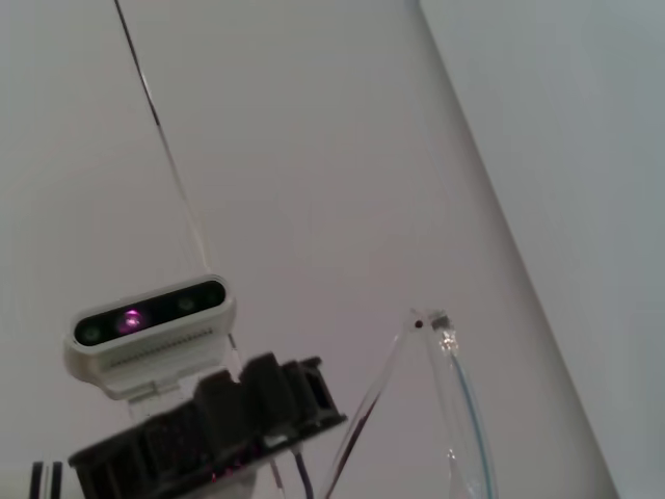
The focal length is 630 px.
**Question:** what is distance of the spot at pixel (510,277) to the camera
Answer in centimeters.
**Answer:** The spot at pixel (510,277) sits about 79 centimeters away.

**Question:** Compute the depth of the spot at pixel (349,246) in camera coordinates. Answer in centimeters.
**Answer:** It's about 74 centimeters away.

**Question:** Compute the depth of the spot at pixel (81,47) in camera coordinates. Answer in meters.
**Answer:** That's 0.70 meters.

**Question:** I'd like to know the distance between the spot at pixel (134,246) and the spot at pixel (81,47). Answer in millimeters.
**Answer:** approx 228 millimeters

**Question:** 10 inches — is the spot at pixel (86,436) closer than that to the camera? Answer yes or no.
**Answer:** no

